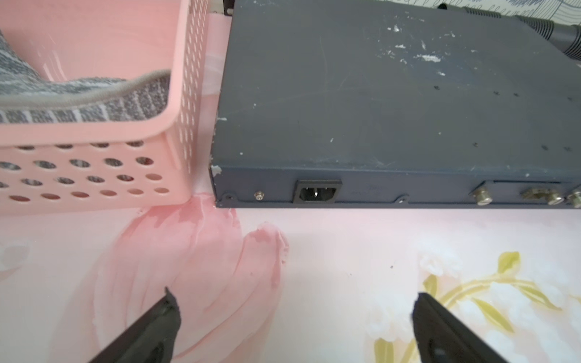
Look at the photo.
What's the distance to the dishcloth located at 9,85 from the camera position?
Answer: 0.184m
Tell me if the flat dark grey metal box located at 385,89 is farther away than pixel 273,13.
Answer: no
What's the difference between how far pixel 542,111 is and how far pixel 415,265 is from the camera?
Answer: 0.052m
Can you estimate how far the flat dark grey metal box located at 385,89 is from the dishcloth located at 9,85?
Answer: 0.297m
